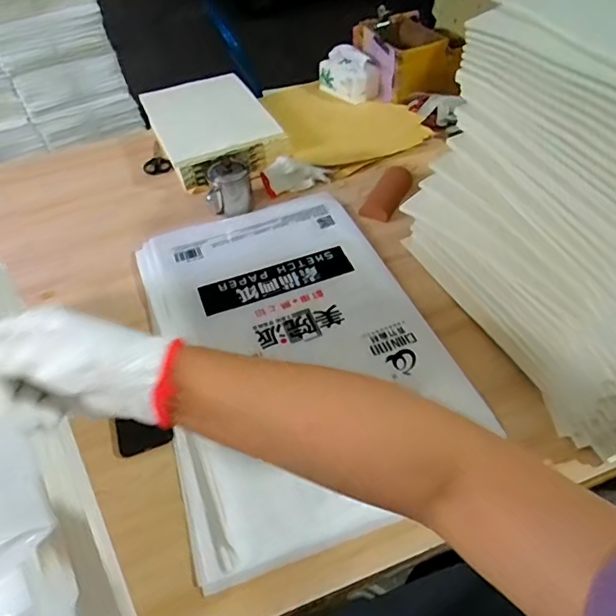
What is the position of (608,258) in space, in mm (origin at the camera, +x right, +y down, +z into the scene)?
(356, -58, 610)

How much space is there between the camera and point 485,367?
0.870 meters

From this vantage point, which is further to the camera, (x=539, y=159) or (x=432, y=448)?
(x=539, y=159)

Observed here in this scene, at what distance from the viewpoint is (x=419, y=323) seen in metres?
0.857

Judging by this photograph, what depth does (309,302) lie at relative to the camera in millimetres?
912

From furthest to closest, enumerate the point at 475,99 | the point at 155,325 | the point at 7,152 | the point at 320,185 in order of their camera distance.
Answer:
the point at 7,152 > the point at 320,185 > the point at 155,325 > the point at 475,99

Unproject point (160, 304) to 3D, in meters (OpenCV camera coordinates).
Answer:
(-0.266, -0.005, 0.930)

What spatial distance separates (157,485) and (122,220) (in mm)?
719

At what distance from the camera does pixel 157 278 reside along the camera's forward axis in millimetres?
966

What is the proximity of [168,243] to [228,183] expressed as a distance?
0.563 feet

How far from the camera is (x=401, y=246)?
3.319ft

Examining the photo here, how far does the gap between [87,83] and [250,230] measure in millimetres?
1347

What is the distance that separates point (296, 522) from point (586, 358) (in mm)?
422

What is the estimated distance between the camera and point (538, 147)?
2.218 ft

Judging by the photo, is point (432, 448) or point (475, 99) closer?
point (432, 448)

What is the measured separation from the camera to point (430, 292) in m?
0.946

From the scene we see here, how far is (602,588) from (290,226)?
34.71 inches

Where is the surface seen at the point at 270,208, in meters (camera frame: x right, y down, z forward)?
(-0.081, -0.214, 1.114)

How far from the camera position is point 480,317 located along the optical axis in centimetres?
85.9

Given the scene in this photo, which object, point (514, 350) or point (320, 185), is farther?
point (320, 185)

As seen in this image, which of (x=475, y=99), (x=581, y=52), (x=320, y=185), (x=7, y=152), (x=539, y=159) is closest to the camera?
(x=581, y=52)

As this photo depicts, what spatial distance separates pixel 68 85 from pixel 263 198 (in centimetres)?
127.6

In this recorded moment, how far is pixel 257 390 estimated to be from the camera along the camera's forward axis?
317 millimetres
